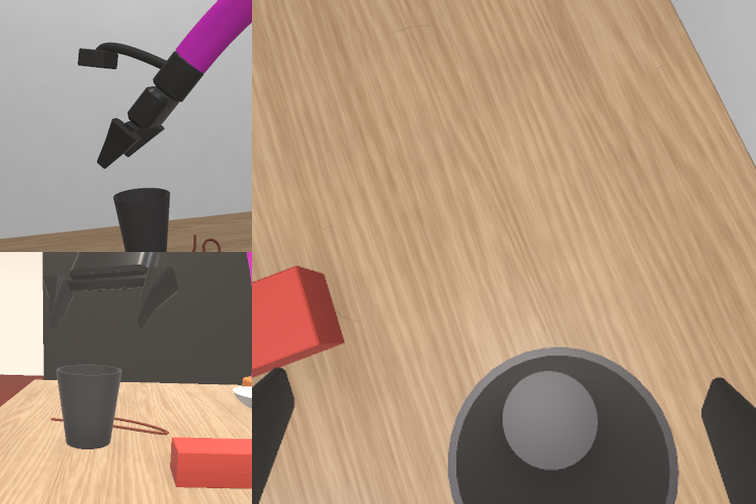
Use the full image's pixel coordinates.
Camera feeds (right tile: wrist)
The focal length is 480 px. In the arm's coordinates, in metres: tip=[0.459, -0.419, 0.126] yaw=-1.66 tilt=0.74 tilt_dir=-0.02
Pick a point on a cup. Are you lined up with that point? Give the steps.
Cup: at (562, 435)
Going straight down, the gripper lands at: (507, 371)
Error right in the image ≈ 0.027 m
Error up in the image ≈ -0.039 m
Image right, in the arm's axes = (cos(yaw), sin(yaw)) = (cos(-1.66), sin(-1.66)) = (-0.089, -0.996)
Image up, in the arm's axes = (-sin(yaw), cos(yaw)) = (0.996, -0.089)
Move = error right × image right + error up × image up = 0.027 × (-0.089, -0.996) + (-0.039) × (0.996, -0.089) = (-0.041, -0.023) m
New position = tip + move = (0.459, -0.419) + (-0.041, -0.023) = (0.418, -0.442) m
Length of the move = √((-0.041)² + (-0.023)²) = 0.047 m
Lined up (within 0.02 m)? 0.047 ≥ 0.02, so no
